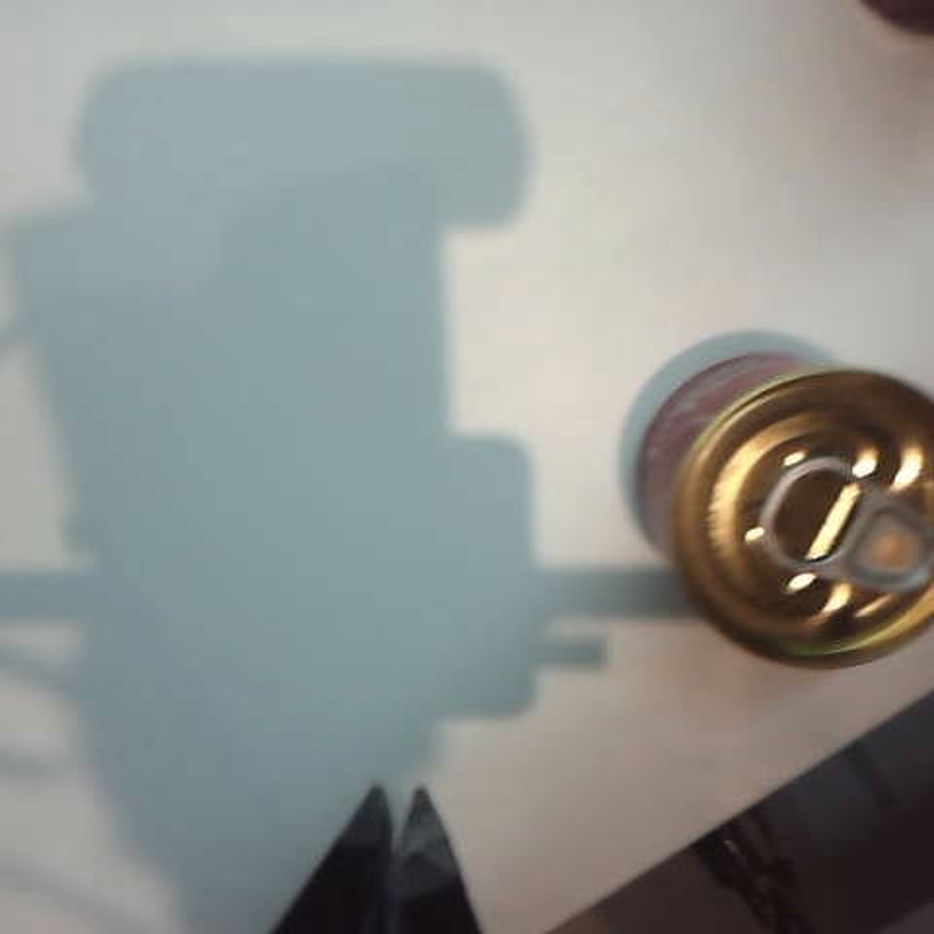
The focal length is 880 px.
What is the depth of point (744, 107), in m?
0.172
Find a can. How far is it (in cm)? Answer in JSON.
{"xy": [810, 495], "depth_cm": 15.4}
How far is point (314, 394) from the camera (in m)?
0.182
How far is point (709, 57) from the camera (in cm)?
17.0
